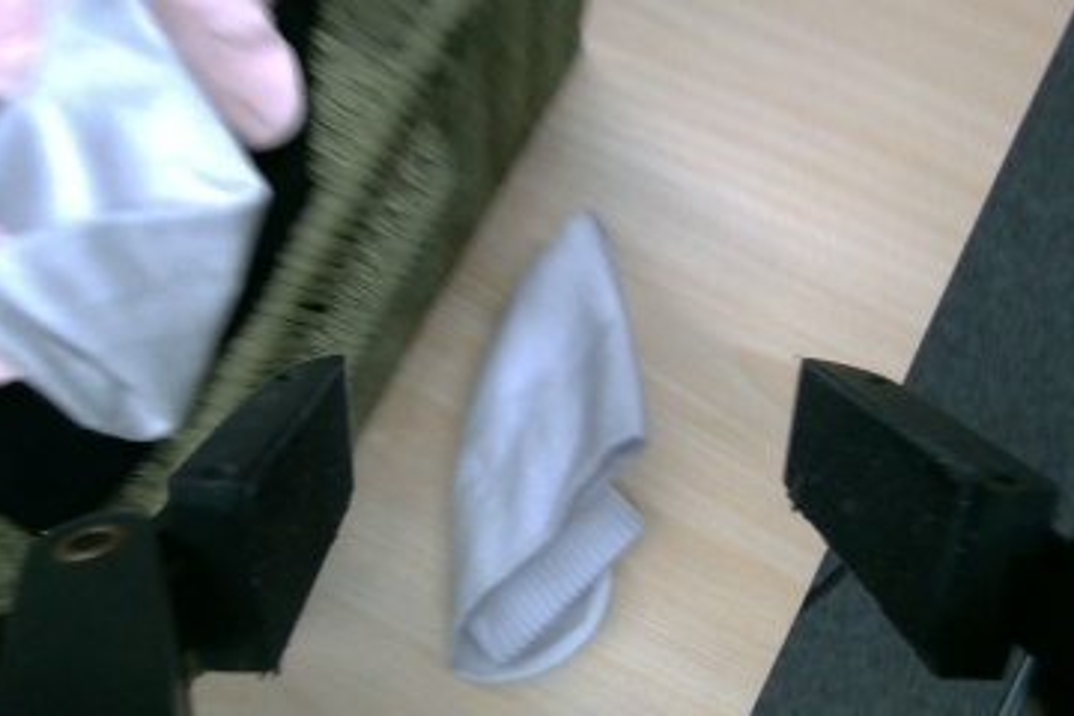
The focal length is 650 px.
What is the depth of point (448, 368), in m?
0.25
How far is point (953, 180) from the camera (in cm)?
24.4
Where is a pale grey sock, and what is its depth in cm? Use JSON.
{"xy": [544, 463], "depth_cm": 24.0}
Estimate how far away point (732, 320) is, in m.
0.24
